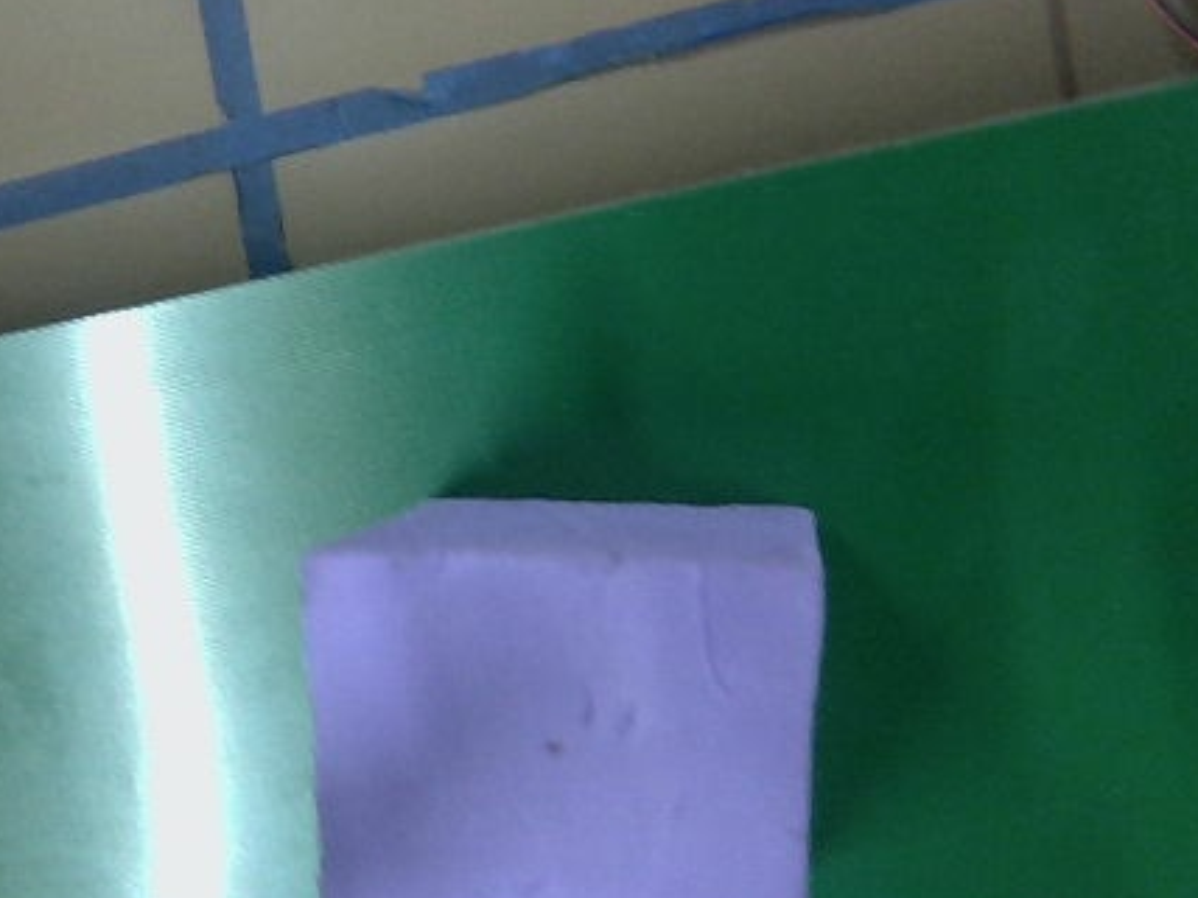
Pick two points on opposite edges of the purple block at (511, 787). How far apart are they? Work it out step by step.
Physical span ≈ 6.1 cm
Edge pixels: (318, 781), (810, 798)
Apparent span = √((810 - 318)² + (798 - 781)²) = 492 px
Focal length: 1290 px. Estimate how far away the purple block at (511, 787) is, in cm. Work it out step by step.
Distance from the camera = focal length × physical span / apparent span = 1290 × 6.1 / 492 = 16.0 cm
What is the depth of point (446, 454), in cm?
20.7
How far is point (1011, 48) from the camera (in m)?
0.252
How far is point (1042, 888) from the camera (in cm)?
19.3
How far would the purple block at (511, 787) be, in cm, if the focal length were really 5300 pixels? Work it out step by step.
Distance from the camera = focal length × physical span / apparent span = 5300 × 6.1 / 492 = 65.7 cm
